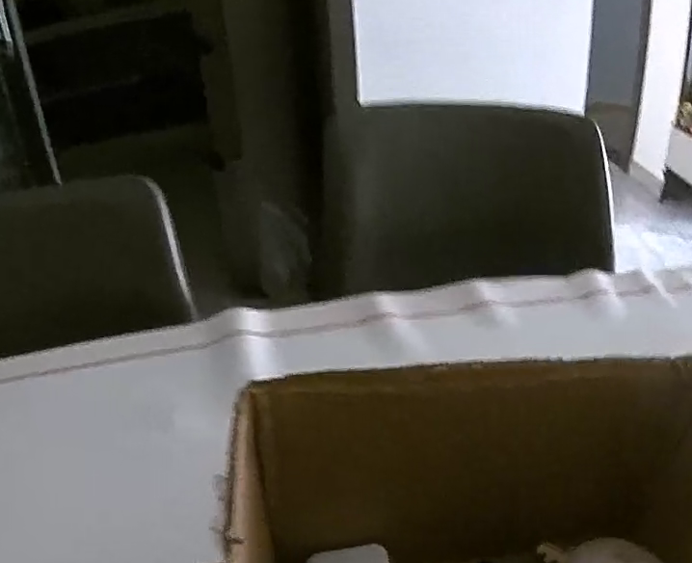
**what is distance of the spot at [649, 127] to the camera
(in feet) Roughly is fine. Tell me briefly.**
About 9ft from the camera.

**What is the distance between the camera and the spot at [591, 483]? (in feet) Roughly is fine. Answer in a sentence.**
That's 1ft.

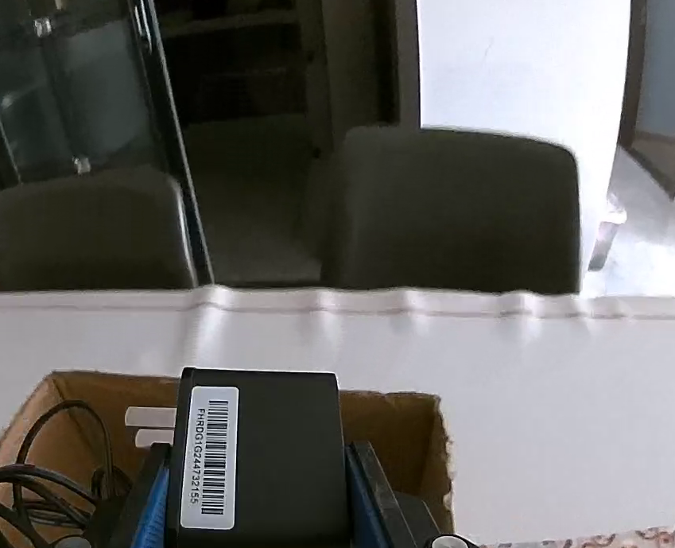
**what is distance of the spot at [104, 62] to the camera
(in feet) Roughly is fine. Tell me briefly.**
About 4ft from the camera.

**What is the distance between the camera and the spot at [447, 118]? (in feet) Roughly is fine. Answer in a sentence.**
That's 4ft.

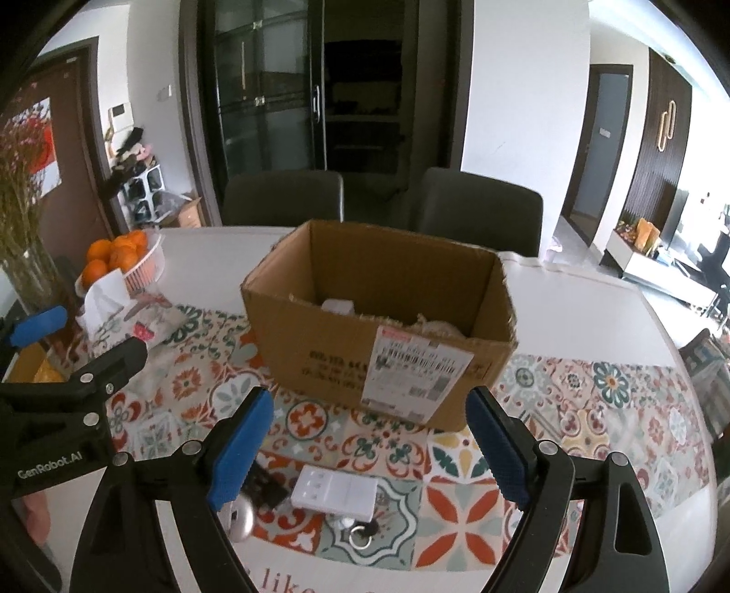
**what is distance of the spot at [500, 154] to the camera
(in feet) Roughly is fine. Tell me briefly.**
About 4ft from the camera.

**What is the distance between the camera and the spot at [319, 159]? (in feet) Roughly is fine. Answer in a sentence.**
That's 5ft.

